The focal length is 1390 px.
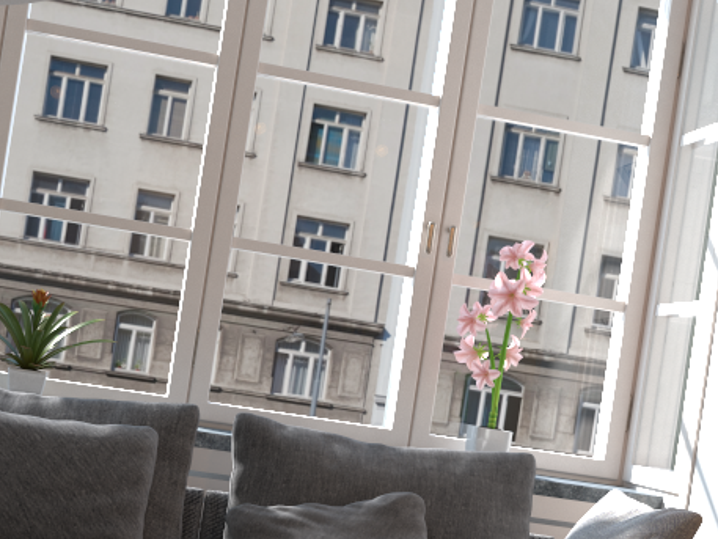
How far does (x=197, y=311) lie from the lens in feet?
13.5

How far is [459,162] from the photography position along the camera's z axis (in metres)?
4.31

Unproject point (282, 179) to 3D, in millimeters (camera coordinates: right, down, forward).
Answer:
(-3225, -3714, 58387)

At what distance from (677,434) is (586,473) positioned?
24996 mm

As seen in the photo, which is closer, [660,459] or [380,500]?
[380,500]

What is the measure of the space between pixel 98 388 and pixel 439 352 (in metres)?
1.04

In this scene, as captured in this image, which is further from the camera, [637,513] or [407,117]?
[407,117]

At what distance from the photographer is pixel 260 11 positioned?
422 centimetres

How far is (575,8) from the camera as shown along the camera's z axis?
54931mm

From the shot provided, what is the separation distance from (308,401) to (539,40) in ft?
56.1

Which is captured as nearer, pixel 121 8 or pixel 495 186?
pixel 495 186

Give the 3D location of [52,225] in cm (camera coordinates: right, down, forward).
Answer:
(-1296, -185, 5875)

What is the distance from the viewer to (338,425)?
4192mm

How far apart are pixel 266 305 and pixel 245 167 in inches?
232

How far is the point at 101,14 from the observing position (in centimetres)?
5932

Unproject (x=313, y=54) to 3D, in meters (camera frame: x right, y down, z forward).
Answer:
(-1.91, -8.93, 58.64)

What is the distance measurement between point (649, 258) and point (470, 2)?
3.20ft

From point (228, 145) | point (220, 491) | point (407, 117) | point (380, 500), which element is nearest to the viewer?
point (380, 500)

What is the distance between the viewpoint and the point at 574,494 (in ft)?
13.1

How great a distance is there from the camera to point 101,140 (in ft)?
194

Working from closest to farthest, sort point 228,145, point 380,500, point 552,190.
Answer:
1. point 380,500
2. point 228,145
3. point 552,190

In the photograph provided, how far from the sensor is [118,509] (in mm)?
3232

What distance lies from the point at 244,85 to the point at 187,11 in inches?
2218
